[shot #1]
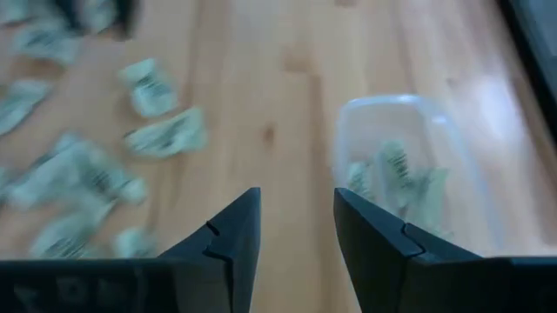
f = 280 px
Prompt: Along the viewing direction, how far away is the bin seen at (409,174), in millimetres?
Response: ~220 mm

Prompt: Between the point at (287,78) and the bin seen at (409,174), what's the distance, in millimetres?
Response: ~132 mm

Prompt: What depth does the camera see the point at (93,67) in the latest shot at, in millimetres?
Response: ~236 mm

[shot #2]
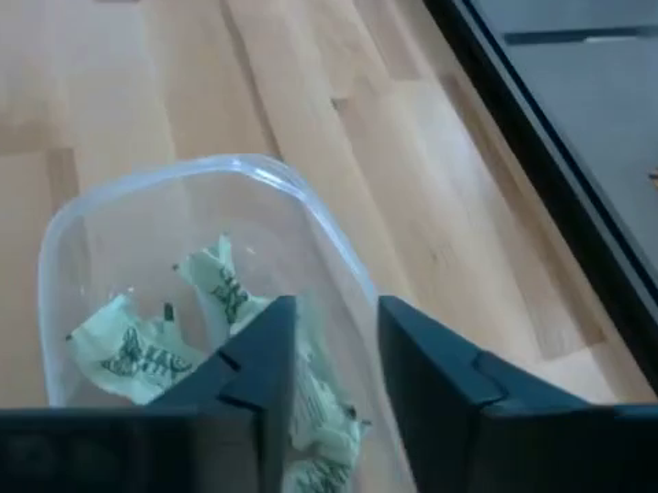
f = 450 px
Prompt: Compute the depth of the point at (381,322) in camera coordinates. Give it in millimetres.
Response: ~103 mm

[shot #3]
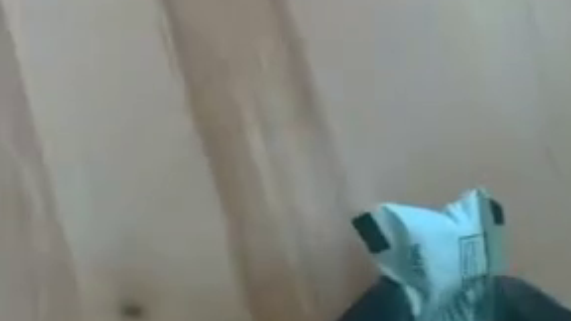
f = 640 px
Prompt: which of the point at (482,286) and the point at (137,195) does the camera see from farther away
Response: The point at (137,195)

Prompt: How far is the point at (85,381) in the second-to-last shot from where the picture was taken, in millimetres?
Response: ~154 mm

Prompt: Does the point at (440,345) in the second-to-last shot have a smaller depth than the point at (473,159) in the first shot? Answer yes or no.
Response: Yes

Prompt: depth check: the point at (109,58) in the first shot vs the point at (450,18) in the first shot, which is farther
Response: The point at (450,18) in the first shot

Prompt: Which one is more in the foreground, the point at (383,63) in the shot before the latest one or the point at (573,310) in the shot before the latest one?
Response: The point at (573,310) in the shot before the latest one

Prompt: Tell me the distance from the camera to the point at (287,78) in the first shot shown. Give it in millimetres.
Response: ~259 mm

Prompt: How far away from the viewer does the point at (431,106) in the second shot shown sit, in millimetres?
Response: ~265 mm

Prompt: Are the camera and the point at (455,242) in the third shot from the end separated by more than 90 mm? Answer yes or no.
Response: Yes

